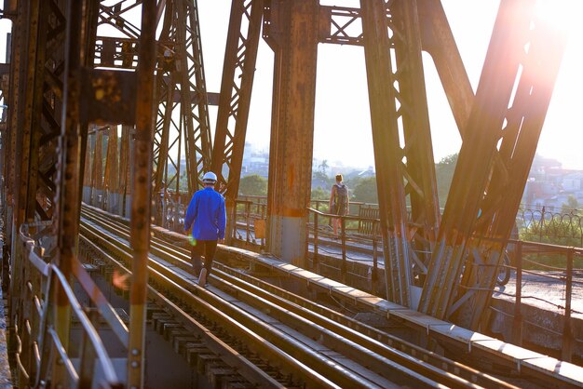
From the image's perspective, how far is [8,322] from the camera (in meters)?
9.92

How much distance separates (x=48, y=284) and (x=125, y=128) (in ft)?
84.0

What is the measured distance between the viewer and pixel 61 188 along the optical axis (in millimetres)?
4785

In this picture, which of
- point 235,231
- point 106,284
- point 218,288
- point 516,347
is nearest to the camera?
point 516,347

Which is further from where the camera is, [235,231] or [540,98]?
[235,231]

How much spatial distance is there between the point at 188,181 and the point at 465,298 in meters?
15.0

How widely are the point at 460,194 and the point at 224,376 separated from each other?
10.1 feet

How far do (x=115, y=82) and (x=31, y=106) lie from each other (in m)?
4.40

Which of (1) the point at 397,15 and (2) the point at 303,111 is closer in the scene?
(1) the point at 397,15

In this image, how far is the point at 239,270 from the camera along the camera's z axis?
15930 millimetres

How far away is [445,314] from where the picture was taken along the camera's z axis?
31.8 ft

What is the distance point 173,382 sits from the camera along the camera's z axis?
9.88m

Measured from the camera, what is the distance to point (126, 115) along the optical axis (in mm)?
4641

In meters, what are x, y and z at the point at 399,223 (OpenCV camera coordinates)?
(1.30, 0.35, 10.52)

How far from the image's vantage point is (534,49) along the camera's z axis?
851cm

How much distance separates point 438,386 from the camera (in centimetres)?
689

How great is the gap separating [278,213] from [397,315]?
5832 mm

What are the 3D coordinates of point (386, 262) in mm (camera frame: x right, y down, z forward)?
(1173, 841, 10789)

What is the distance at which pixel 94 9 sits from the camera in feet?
27.7

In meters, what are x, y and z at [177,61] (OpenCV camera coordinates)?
(-3.14, -3.65, 24.17)

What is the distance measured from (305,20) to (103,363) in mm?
12097

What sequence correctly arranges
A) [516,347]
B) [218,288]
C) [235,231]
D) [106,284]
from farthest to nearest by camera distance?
1. [235,231]
2. [106,284]
3. [218,288]
4. [516,347]

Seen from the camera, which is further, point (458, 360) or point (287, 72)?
point (287, 72)
